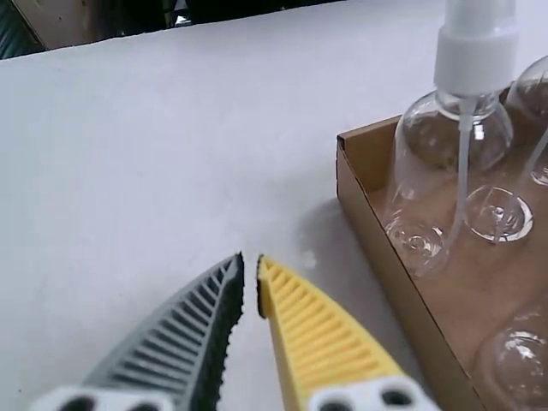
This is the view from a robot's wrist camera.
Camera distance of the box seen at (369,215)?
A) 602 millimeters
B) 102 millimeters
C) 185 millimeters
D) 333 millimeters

C

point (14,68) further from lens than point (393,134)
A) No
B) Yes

B

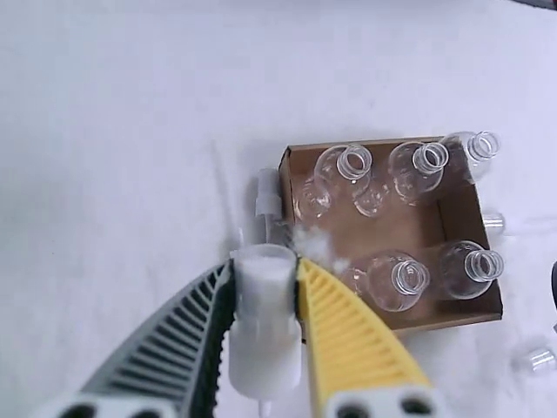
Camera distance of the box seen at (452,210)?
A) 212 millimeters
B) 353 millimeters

B

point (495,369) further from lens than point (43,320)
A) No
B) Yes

B

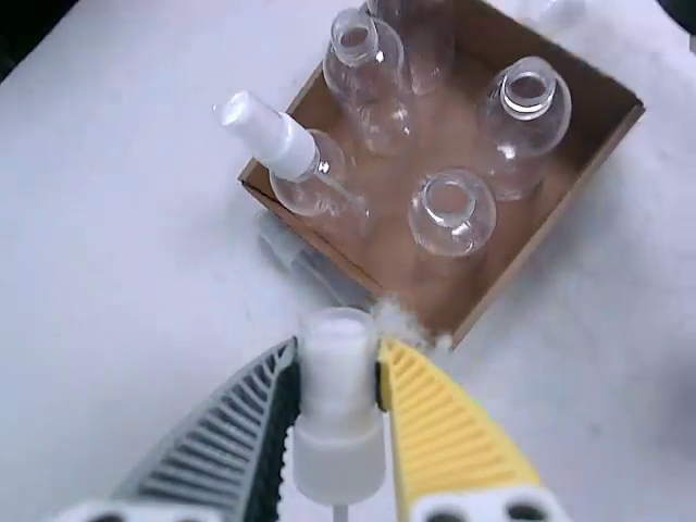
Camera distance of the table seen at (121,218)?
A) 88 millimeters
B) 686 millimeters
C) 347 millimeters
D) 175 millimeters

C

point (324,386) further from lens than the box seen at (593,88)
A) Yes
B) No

B

